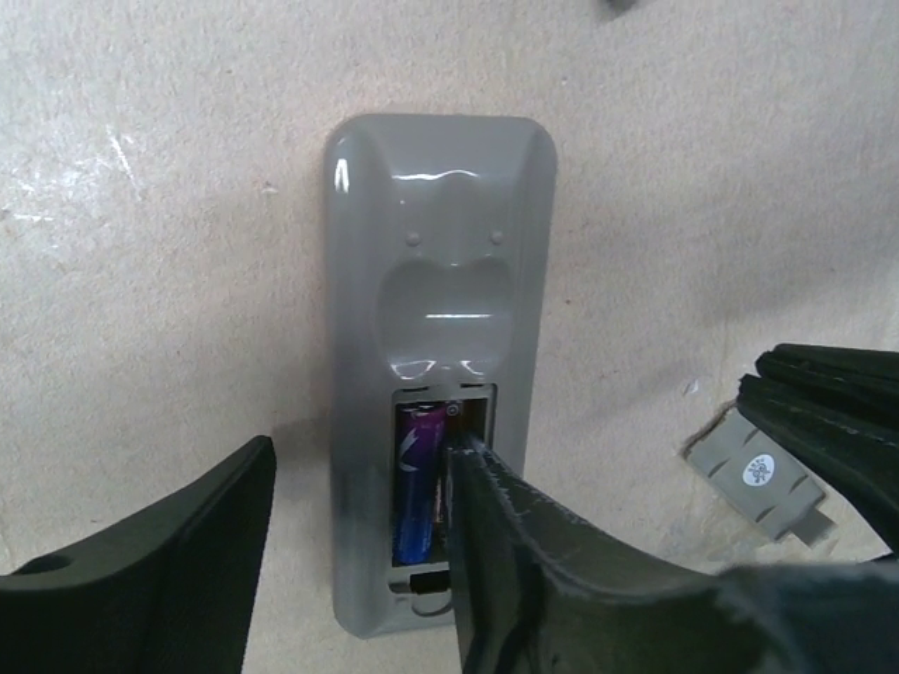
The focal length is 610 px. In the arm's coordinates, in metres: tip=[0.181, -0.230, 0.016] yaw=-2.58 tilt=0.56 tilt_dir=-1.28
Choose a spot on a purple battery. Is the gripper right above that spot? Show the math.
Purple battery: at (420, 417)
Going straight down, the gripper lands at: (366, 441)
Error right in the image ≈ 0.011 m
Error up in the image ≈ 0.012 m
Image right, in the arm's axes = (cos(yaw), sin(yaw)) = (cos(-2.58), sin(-2.58)) = (-0.846, -0.533)
Image up, in the arm's axes = (-sin(yaw), cos(yaw)) = (0.533, -0.846)
Move = error right * image right + error up * image up = 0.011 * (-0.846, -0.533) + 0.012 * (0.533, -0.846) = (-0.003, -0.016) m
Target = tip + move = (0.181, -0.230) + (-0.003, -0.016) = (0.178, -0.246) m
Distance to move = sqrt((-0.003)^2 + (-0.016)^2) = 0.016 m
Lined up (within 0.02 m)? 0.016 < 0.02, so yes
